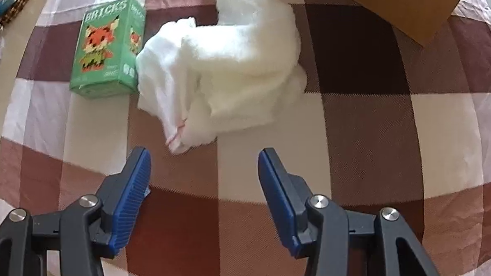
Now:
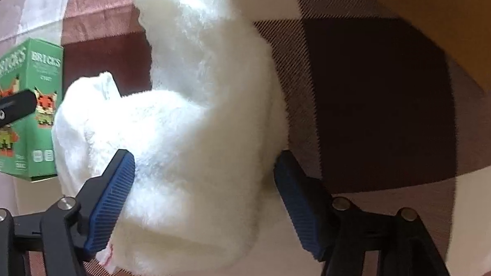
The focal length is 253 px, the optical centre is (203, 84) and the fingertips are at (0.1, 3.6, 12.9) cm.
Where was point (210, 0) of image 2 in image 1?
out of view
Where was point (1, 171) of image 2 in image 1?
[80, 85]
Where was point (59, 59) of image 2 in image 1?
[144, 17]
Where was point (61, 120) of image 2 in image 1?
[158, 40]
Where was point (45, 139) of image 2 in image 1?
[131, 61]
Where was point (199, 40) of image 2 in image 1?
[254, 3]
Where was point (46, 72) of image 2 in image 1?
[137, 20]
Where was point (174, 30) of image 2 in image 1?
[237, 0]
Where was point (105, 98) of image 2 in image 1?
[191, 28]
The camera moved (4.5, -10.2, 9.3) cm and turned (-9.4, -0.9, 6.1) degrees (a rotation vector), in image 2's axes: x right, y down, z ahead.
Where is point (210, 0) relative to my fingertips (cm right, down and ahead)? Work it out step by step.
In image 1: out of view, so can't triangulate
Estimated depth ~ 14.5 cm
Right of the camera ~ 0.4 cm
Down from the camera ~ -5.0 cm
Offset = (right, down, depth) - fingertips = (0.4, -5.0, 14.5) - (0.1, 3.6, 12.9) = (0.3, -8.6, 1.6) cm
Is that point where the fingertips would close? no
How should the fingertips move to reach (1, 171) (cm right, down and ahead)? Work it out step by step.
In image 1: (80, 85)
Lens distortion: too large to triangulate
Estimated depth ~ 16.0 cm
Right of the camera ~ -17.8 cm
Down from the camera ~ 7.7 cm
Offset = (right, down, depth) - fingertips = (-17.8, 7.7, 16.0) - (0.1, 3.6, 12.9) = (-17.9, 4.1, 3.1) cm
Is that point where the fingertips would close? no
